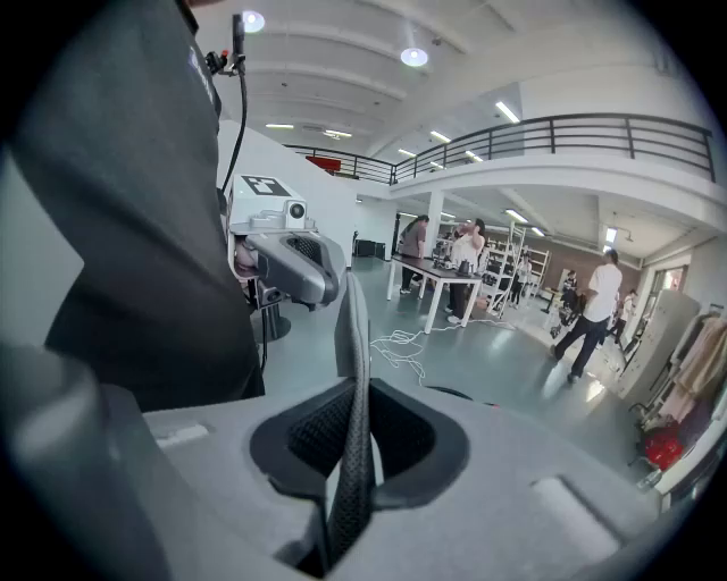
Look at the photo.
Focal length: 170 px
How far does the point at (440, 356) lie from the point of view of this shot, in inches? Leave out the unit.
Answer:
58.8
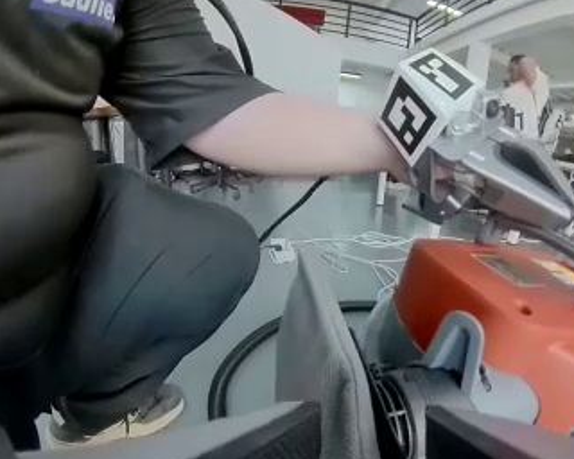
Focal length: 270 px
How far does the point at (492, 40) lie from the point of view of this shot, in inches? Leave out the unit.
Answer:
97.7
